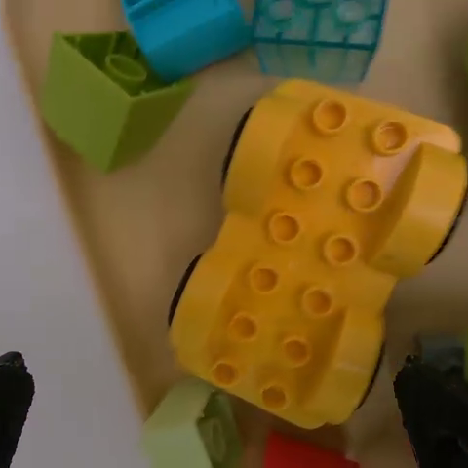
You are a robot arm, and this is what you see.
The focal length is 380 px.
To be level with the light blue block at (x=324, y=41), the gripper must still advance 42 mm.
To be level with the green block at (x=105, y=104), the gripper must still advance 51 mm.
The in-plane displacement between the gripper axis and the green block at (x=105, y=104) amounts to 32 mm left and 58 mm up.
Aligning the claw with the light blue block at (x=324, y=41) in the gripper frame takes 30 mm right and 75 mm up.
